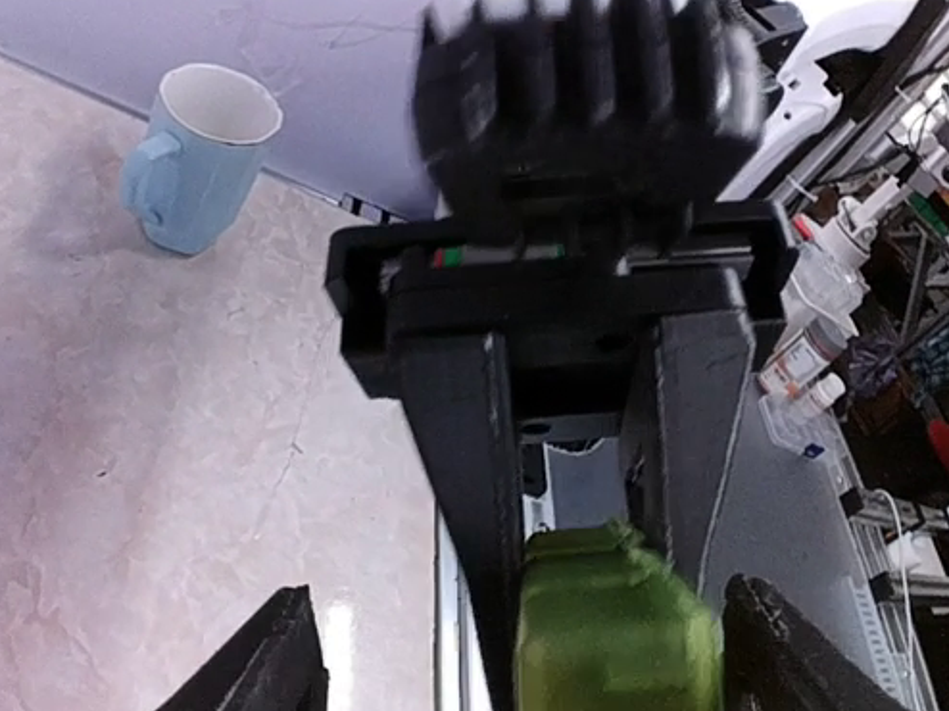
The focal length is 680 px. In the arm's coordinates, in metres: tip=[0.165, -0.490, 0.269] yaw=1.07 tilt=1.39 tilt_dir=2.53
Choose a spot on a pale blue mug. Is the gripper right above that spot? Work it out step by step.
Pale blue mug: pixel (189, 177)
Going straight down, the gripper lands at: (521, 620)
Offset right in the picture ≈ -0.124 m
Offset up in the picture ≈ 0.291 m
Picture right, in the arm's axes = (cos(yaw), sin(yaw)) = (cos(1.07), sin(1.07)) = (0.480, 0.877)
Picture up, in the arm's axes = (-sin(yaw), cos(yaw)) = (-0.877, 0.480)
Move = offset right * picture right + offset up * picture up = -0.124 * (0.480, 0.877) + 0.291 * (-0.877, 0.480) = (-0.315, 0.031) m
Goal = tip + move = (0.165, -0.490) + (-0.315, 0.031) = (-0.150, -0.459) m
Length of the move = sqrt((-0.315)^2 + 0.031^2) = 0.317 m
Lined up (within 0.02 m)? 0.317 >= 0.02, so no
